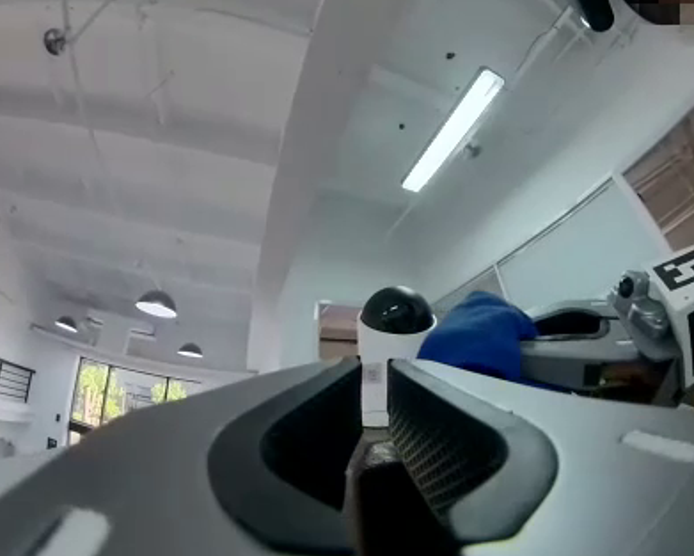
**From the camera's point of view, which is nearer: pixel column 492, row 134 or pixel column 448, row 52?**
pixel column 448, row 52

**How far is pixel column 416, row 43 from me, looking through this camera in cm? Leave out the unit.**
167

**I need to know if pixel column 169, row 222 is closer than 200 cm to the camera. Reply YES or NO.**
NO

